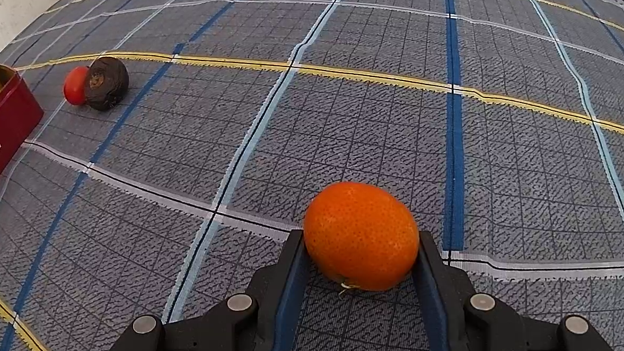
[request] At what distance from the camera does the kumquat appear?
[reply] 9.5 cm
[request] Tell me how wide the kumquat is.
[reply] 3.7 cm
